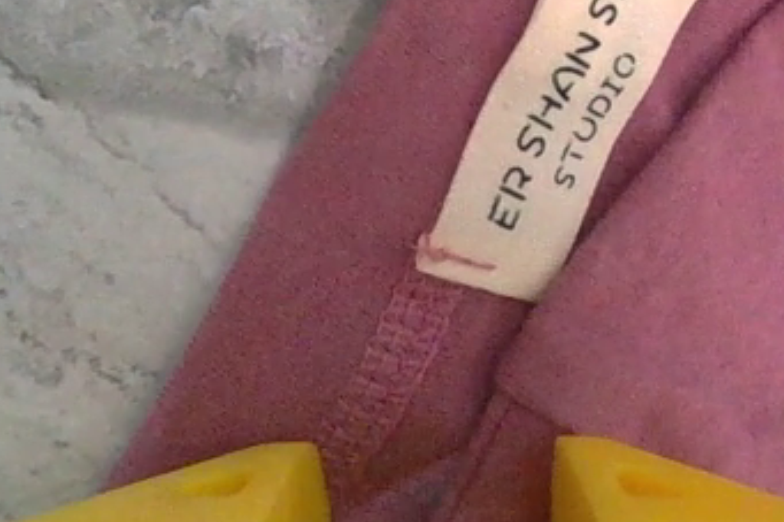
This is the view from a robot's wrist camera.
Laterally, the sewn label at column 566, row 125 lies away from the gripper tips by 1.4 centimeters to the right.
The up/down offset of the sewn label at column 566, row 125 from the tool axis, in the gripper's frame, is 3.3 centimeters up.
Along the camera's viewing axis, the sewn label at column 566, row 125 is 9.4 centimeters out.
